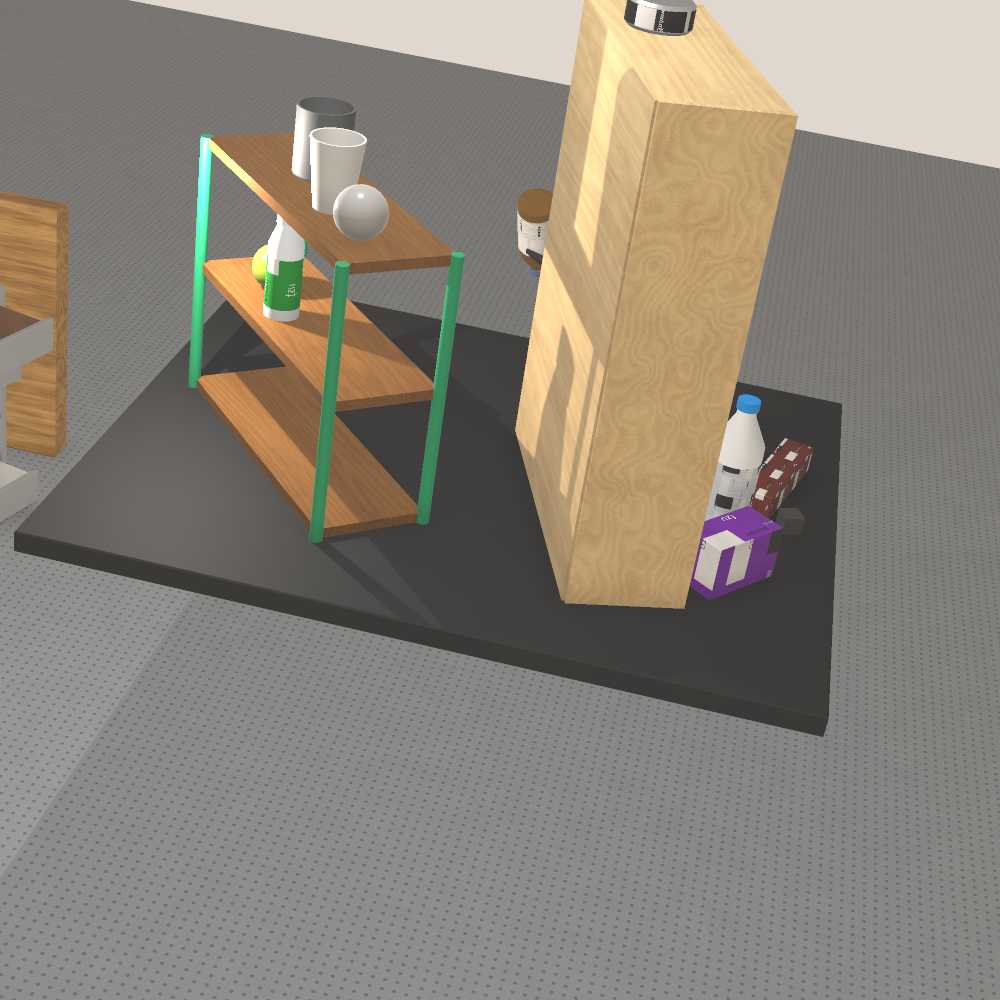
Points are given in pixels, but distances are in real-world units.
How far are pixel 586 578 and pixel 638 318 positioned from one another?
1.155ft

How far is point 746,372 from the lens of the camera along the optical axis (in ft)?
14.926

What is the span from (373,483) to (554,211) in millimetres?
442

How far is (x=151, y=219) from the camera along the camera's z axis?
4903mm

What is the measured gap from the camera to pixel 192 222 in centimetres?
492.6

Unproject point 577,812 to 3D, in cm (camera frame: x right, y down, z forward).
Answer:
(13.3, 53.5, 288.3)

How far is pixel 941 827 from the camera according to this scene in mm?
2983

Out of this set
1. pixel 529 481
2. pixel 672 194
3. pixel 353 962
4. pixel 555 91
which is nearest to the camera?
pixel 672 194

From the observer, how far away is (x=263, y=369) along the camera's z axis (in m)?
2.501

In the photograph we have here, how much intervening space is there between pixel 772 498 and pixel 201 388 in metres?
0.830

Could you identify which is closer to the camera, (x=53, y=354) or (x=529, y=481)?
(x=529, y=481)

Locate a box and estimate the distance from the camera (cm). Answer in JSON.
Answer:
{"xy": [780, 475], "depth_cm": 238.0}

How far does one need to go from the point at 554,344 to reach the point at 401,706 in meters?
1.056

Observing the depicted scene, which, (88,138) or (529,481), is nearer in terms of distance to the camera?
(529,481)

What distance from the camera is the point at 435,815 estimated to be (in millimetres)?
2826

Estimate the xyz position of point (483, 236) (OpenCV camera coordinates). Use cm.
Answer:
(-5.0, -80.6, 514.9)

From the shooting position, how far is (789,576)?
2222 millimetres

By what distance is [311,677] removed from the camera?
310.9cm
